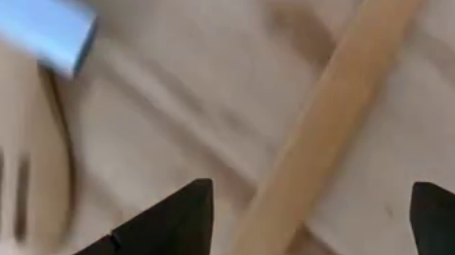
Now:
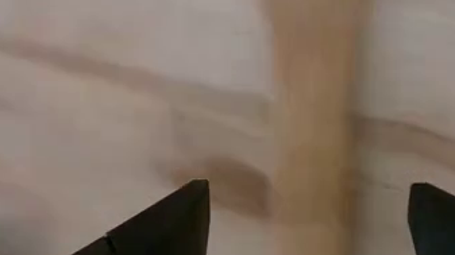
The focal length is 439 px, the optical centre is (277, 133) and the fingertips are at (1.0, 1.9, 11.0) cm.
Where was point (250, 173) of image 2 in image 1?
[324, 28]
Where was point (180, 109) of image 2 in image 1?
out of view
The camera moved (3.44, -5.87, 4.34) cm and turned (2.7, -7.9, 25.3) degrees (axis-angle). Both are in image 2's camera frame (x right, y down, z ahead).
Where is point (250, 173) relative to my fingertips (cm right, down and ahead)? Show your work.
In image 1: (324, 28)
Lens distortion: small
Without the rotation = (324, 28) rotated by (-2.7, 7.9, -25.3) degrees = (338, 24)
Disparity in y = 24 − 173 = -149 px
Pixels from centre = 24 − 133 = -109 px
Depth = (focal length × move down − pixels from centre × move ahead) / disparity = (439 × (-5.87) − (-109) × 4.34) / (-149) = (-2576.93 − (-473.06)) / (-149) = -2103.87 / (-149) = 14.1 cm
Right of the camera = (x − centre x) × depth / focal length = (250 − 277) × 14.1 / 439 = -0.9 cm
Down from the camera = (y − centre y) × depth / focal length = (173 − 133) × 14.1 / 439 = 1.3 cm
From the fingertips = (right, down, depth) − fingertips = (-0.9, 1.3, 14.1) − (1.0, 1.9, 11.0) = (-1.9, -0.6, 3.1) cm
Between the fingers? no
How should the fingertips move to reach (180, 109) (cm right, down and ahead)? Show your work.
In image 1: out of view, so can't triangulate
Estimated depth ≈ 14.1 cm
Right of the camera = (x − centre x) × depth / focal length = (180 − 277) × 14.1 / 439 = -3.1 cm
Down from the camera = (y − centre y) × depth / focal length = (109 − 133) × 14.1 / 439 = -0.8 cm
From the fingertips = (right, down, depth) − fingertips = (-3.1, -0.8, 14.1) − (1.0, 1.9, 11.0) = (-4.1, -2.7, 3.1) cm
Between the fingers? no
